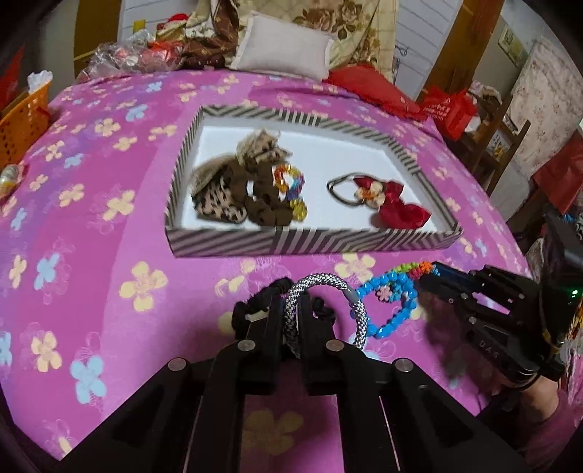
The additional distance from the camera to the spot at [353, 279], beyond the striped tray @ [226, 244], is 3.5 cm.
Measured point to point, the spot at [293, 422] and the striped tray @ [226, 244] are 13.4 cm apart.
Of the pair the spot at [293, 422] and the spot at [363, 128], the one farther out is the spot at [363, 128].
The spot at [309, 73] sits 70.7 cm from the camera.
Measured from the camera, the spot at [261, 378] is 6.6 cm away.
In this image, the depth of the spot at [326, 146] is roughly 31.8 cm.
From the lens, the spot at [481, 225] is about 34.8 cm away.
